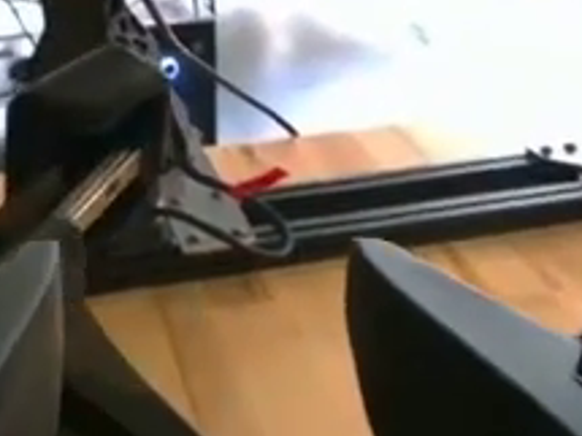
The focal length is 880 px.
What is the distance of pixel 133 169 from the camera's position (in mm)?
245

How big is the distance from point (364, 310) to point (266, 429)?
37.8cm

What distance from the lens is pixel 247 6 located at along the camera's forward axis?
3.701 metres

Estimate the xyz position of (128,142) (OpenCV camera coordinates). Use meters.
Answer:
(-0.045, -0.021, 0.238)

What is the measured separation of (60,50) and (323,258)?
0.233 m

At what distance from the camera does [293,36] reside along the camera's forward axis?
341.8 centimetres

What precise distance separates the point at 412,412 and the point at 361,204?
0.556m

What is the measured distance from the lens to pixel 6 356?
73mm

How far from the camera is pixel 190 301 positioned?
1.869 ft

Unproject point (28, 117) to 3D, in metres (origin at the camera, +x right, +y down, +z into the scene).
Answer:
(-0.066, -0.025, 0.214)

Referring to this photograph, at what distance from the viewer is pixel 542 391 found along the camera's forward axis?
0.253 feet

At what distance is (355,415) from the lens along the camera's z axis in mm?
489

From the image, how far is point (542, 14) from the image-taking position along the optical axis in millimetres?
3630

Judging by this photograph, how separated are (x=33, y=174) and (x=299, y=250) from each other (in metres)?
0.394

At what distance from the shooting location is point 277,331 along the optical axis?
54.7 cm

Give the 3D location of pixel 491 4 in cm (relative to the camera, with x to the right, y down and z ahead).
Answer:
(80.2, -87.9, 372.6)

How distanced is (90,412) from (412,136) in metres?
0.614
